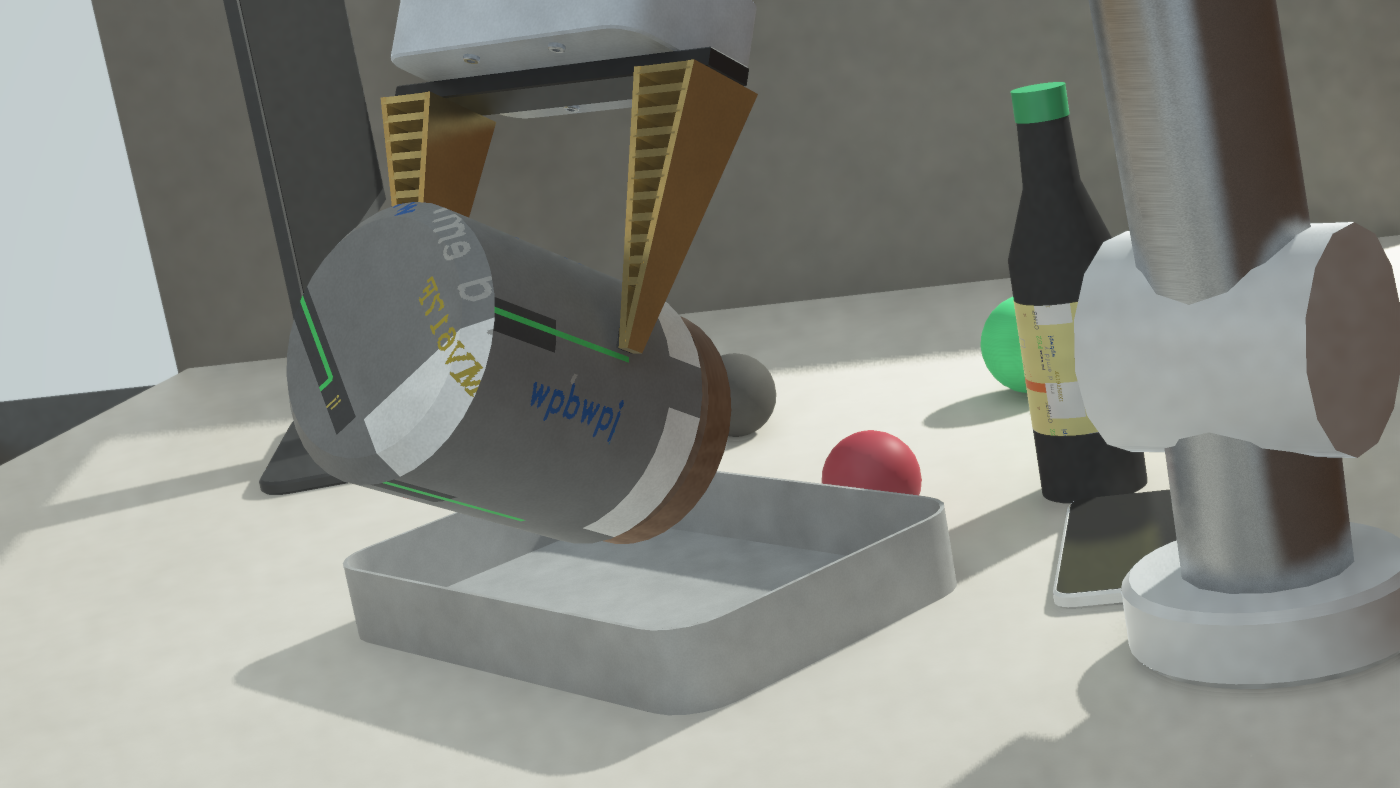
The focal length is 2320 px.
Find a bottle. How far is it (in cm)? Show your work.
Position in the image: (1050, 302)
Opposite edges: (1034, 85), (1096, 496)
Size in pixels = sqrt((1096 - 1034)**2 + (496 - 85)**2) = 416 px
Real size ~ 23.1 cm
Distance from the camera = focal length * real size / size in pixels = 2320 * 23.1 / 416 = 128.8 cm
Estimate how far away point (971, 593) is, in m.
1.185
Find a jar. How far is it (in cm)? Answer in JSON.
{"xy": [501, 383], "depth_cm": 61.0}
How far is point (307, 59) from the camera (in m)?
1.661
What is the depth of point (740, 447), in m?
1.552
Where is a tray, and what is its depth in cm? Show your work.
Position in the image: (661, 590)
Opposite edges: (375, 644), (951, 554)
Size in pixels = sqrt((951 - 375)**2 + (644 - 554)**2) = 583 px
Real size ~ 32.2 cm
Distance from the camera = focal length * real size / size in pixels = 2320 * 32.2 / 583 = 128.1 cm
